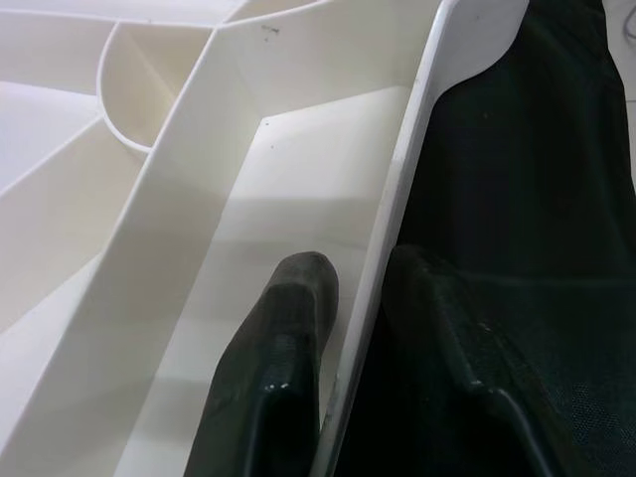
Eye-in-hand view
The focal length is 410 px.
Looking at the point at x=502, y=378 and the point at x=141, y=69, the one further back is the point at x=141, y=69.
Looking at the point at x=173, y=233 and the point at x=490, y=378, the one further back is the point at x=173, y=233.
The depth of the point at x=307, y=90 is 14.5 centimeters.
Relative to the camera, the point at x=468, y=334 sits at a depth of 6.2 centimeters.
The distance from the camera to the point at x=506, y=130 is 12.9 centimeters.
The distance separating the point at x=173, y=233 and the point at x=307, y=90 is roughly 6.9 centimeters.
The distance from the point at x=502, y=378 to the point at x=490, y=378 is 0.2 centimeters.
